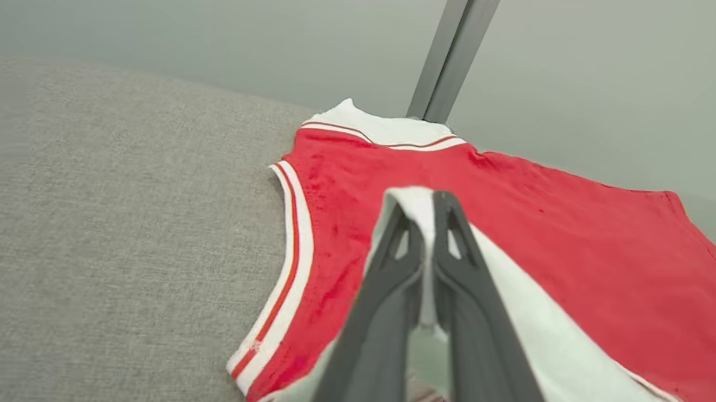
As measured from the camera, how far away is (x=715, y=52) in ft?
2.19

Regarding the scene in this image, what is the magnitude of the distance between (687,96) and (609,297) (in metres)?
0.69

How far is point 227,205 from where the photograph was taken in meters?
0.27

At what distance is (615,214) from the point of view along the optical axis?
0.38 metres

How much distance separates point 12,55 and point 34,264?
0.23 metres

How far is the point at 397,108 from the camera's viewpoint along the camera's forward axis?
2.328 feet

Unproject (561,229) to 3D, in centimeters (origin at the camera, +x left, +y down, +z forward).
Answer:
(-16.9, 2.4, 32.9)

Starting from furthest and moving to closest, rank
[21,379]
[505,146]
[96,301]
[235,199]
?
[505,146] > [235,199] > [96,301] > [21,379]

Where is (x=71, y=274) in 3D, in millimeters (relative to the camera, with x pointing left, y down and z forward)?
(134, 34, 214)

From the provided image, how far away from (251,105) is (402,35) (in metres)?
0.34

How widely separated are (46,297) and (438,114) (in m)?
0.62

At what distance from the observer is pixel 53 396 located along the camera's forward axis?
175 millimetres

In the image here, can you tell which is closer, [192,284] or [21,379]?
[21,379]

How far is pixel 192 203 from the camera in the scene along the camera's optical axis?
26.4 cm

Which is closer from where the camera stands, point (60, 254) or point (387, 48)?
point (60, 254)

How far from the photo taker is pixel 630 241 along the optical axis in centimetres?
34.1

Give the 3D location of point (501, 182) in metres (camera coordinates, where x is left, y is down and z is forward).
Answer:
(-0.133, -0.017, 0.371)

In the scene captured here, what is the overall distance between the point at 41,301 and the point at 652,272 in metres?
0.39

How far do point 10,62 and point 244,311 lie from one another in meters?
0.29

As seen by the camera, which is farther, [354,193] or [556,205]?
[556,205]

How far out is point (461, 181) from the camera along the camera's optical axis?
34.9 centimetres

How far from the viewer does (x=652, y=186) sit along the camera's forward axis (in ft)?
2.84

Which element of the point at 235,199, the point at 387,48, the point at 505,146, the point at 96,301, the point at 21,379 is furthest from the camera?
the point at 505,146
